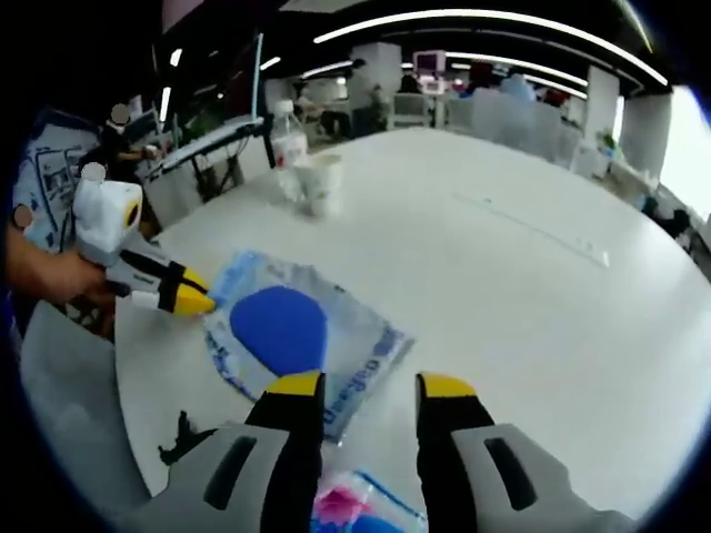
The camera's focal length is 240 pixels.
The real-world width of the paper cup at pixel (319, 177) is close to 5.5 cm.
The actual distance between the paper cup at pixel (319, 177) and the plastic bottle at pixel (290, 143) is close to 9.9 cm.
